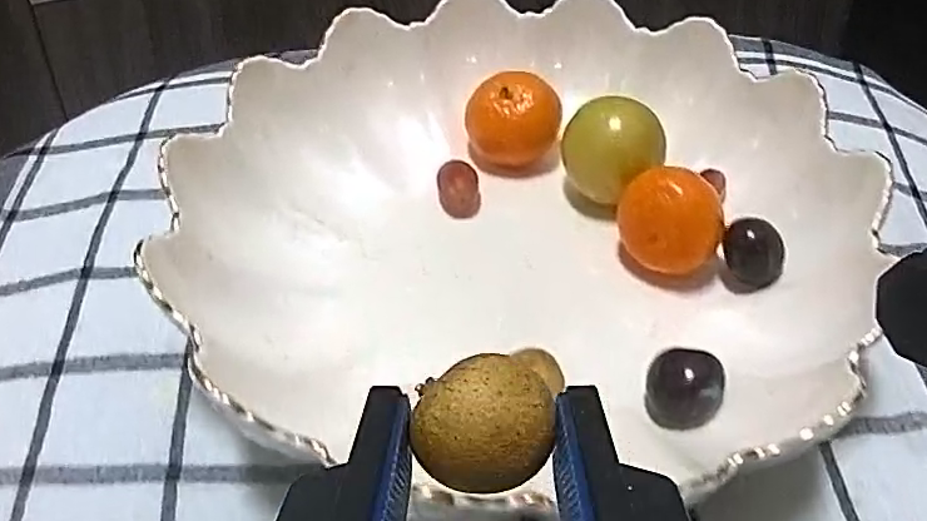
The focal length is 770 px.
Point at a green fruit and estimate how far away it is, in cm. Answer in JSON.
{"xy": [613, 145], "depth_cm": 32.7}
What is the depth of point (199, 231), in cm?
28.3
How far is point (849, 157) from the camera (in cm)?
29.3
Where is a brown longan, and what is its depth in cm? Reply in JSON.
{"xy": [481, 421], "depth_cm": 11.1}
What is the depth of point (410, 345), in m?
0.296
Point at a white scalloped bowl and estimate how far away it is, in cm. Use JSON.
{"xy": [303, 227], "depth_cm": 33.2}
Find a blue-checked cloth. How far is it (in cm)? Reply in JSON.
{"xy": [53, 365], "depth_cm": 28.5}
